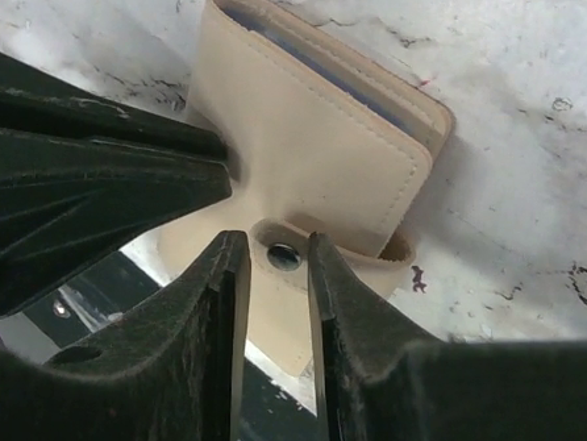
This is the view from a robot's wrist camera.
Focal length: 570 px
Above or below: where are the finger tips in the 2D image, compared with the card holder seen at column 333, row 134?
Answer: Below.
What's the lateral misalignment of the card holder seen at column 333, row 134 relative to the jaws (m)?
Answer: 0.014 meters right.
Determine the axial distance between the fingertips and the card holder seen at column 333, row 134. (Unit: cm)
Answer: 1.6 centimeters.
